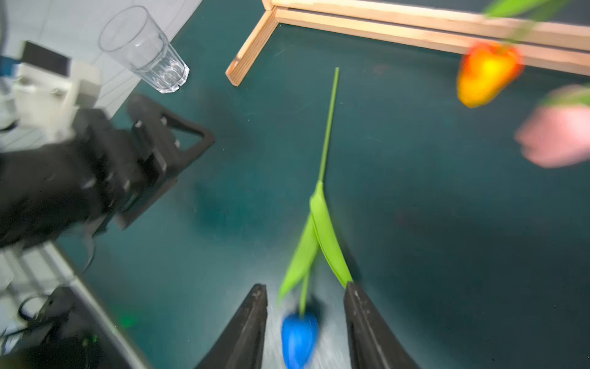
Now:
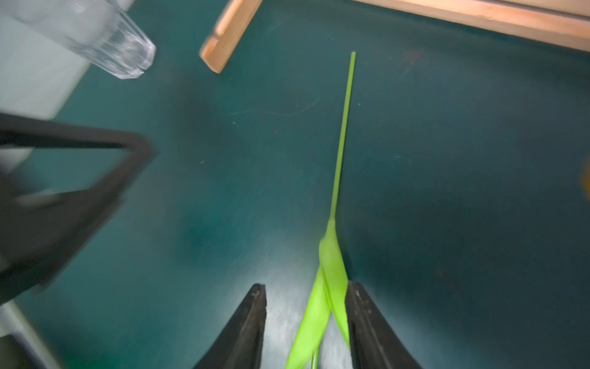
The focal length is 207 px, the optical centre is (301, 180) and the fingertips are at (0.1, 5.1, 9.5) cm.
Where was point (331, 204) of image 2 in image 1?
[319, 172]
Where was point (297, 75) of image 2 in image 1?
[296, 85]
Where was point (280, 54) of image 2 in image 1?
[283, 71]
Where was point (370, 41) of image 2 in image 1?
[349, 60]
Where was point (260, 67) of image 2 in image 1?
[269, 81]
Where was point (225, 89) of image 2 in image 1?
[242, 98]
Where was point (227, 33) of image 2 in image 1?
[245, 57]
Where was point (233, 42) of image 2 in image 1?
[249, 64]
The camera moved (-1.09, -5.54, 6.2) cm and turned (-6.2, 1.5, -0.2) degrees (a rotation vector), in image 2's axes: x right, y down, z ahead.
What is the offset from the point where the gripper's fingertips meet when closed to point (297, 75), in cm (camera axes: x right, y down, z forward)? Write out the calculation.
Match in image 1: (296, 85)
Lens distortion: small, but non-square pixels can throw off triangulation
Estimated depth ≈ 23.2 cm
Right of the camera ≈ -0.4 cm
Down from the camera ≈ -10.9 cm
Offset = (right, down, depth) - fingertips = (-0.4, -10.9, 23.2) - (0.1, 5.1, 9.5) = (-0.5, -16.0, 13.7) cm
If I closed now, would that point be between the fingertips? no
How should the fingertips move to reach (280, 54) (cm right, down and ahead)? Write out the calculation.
Match in image 1: (283, 71)
Lens distortion: small, but non-square pixels can throw off triangulation
Estimated depth ≈ 24.3 cm
Right of the camera ≈ -2.5 cm
Down from the camera ≈ -13.7 cm
Offset = (right, down, depth) - fingertips = (-2.5, -13.7, 24.3) - (0.1, 5.1, 9.5) = (-2.6, -18.8, 14.8) cm
If I closed now, would that point be between the fingertips? no
